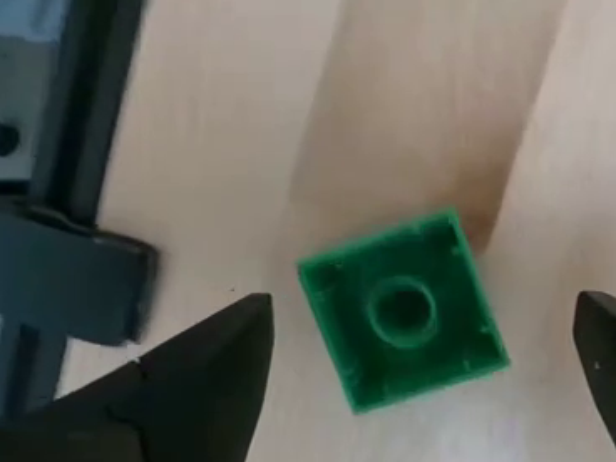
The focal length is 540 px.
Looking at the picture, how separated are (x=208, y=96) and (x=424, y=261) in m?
0.063

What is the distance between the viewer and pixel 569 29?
10.9cm

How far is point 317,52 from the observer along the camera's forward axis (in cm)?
12.2

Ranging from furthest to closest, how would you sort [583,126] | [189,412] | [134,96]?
[134,96] > [583,126] > [189,412]

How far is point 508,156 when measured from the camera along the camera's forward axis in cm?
11.5

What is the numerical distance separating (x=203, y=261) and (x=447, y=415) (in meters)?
0.068

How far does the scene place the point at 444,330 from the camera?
0.110 metres

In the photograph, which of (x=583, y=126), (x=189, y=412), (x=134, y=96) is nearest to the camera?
(x=189, y=412)

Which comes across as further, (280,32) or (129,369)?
(280,32)

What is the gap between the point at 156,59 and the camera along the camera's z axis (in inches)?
5.16

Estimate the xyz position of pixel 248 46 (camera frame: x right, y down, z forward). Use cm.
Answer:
(-1.3, -4.2, 12.5)

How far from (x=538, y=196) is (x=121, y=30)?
0.104 meters

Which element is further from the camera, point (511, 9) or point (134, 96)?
point (134, 96)

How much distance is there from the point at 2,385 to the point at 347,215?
0.100 m

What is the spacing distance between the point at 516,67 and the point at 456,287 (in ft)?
0.161

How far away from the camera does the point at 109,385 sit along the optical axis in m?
0.071

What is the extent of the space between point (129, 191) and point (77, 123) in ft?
0.072

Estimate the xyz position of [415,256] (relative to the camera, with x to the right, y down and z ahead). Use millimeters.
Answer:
(22, 5, 111)

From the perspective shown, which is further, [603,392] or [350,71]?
[350,71]

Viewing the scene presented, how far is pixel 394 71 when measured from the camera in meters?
0.118

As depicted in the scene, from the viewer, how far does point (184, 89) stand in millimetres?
130

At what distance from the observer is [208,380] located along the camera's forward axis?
77mm

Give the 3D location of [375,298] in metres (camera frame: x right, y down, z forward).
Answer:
(0.014, 0.014, 0.113)
